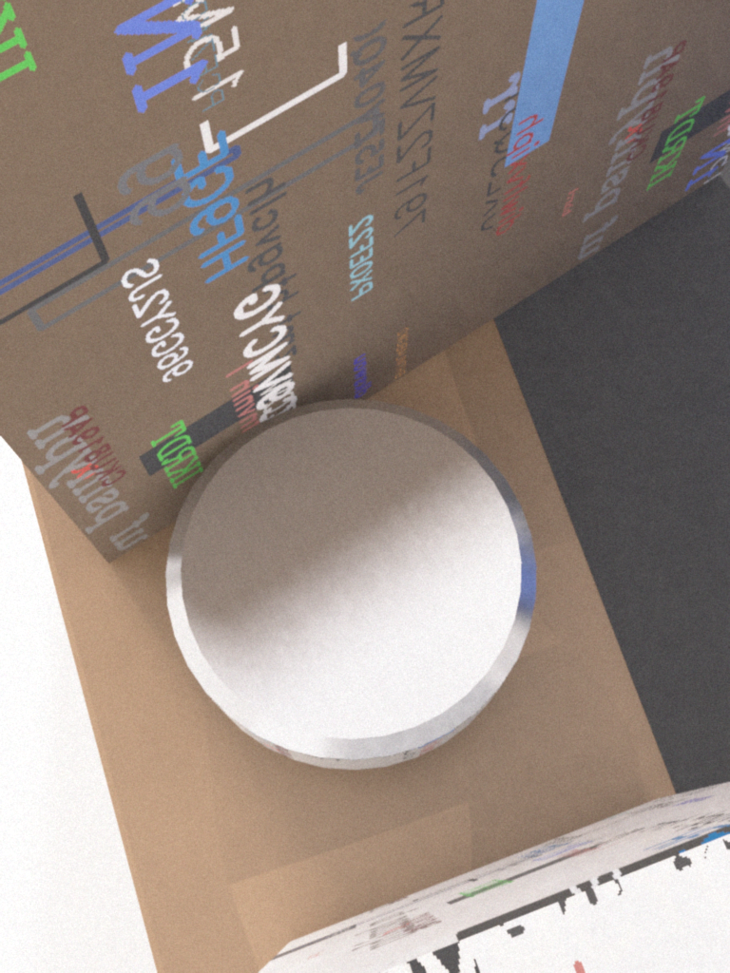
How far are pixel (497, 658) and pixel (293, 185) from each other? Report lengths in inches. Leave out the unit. 4.5
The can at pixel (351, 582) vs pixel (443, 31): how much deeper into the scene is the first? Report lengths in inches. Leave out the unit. 2.8
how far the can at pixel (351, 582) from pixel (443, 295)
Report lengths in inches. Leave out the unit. 3.0
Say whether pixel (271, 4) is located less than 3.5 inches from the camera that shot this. No.
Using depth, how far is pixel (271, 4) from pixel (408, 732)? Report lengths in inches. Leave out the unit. 6.0
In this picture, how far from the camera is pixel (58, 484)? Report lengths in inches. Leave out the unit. 9.3
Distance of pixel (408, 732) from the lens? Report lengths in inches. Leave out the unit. 9.7
